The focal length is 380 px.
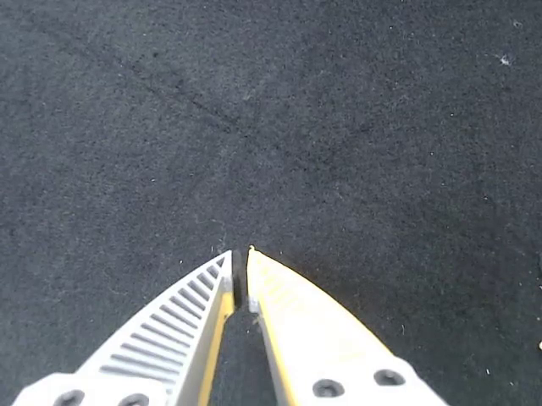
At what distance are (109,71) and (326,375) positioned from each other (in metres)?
0.172

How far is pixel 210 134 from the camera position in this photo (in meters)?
0.187

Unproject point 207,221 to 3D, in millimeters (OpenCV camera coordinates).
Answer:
(-25, 10, 176)

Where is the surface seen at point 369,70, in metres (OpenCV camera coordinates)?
(0.058, -0.068, 0.206)

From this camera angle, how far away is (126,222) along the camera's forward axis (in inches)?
6.75

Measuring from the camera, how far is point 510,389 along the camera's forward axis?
0.565 feet

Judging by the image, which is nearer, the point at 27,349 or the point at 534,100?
the point at 27,349

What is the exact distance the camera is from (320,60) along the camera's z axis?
0.204 meters

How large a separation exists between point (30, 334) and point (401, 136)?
0.628 feet

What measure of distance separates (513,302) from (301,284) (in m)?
0.131

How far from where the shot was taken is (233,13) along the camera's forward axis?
0.674 ft

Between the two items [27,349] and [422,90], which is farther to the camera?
[422,90]

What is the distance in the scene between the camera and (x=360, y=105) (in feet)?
0.657

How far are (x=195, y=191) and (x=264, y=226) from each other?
3.6 centimetres

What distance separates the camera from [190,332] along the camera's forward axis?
0.302 feet

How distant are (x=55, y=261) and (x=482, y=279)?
0.193 metres

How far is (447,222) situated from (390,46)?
0.100m

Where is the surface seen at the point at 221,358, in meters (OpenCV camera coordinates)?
(-0.017, 0.067, 0.162)

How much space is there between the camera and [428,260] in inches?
7.21

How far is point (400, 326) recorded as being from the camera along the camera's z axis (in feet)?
0.570
